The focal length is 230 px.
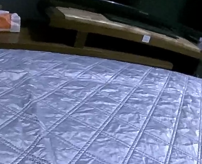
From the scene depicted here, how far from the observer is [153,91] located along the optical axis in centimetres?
48.2

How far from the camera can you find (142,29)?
42.80 inches

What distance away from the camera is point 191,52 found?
1.201 m

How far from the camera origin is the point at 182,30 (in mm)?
1300

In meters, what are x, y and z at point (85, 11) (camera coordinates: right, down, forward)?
(-0.068, -0.338, 1.054)

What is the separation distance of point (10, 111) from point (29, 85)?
0.079 meters

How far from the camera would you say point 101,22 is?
0.951 metres

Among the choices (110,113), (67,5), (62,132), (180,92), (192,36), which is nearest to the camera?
(62,132)

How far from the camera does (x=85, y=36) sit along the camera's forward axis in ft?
3.130

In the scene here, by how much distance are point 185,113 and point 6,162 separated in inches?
13.79

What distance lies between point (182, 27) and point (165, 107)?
0.999m

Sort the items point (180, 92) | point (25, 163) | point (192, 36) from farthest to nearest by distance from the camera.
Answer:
point (192, 36) → point (180, 92) → point (25, 163)

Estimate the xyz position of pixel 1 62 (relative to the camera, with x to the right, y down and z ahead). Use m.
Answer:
(-0.181, -0.043, 0.402)

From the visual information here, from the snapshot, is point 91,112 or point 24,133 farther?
point 91,112

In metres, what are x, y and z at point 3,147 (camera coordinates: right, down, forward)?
(-0.104, 0.066, 0.223)

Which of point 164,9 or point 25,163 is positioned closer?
point 25,163

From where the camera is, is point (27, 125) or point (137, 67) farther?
point (137, 67)

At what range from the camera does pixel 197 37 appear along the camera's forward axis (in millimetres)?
1361

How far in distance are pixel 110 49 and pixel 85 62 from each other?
548 mm

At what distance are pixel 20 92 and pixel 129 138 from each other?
0.565 ft

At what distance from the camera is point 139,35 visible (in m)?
1.050

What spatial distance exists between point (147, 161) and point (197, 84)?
1.477 feet

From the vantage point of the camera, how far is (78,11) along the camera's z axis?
1.009 m
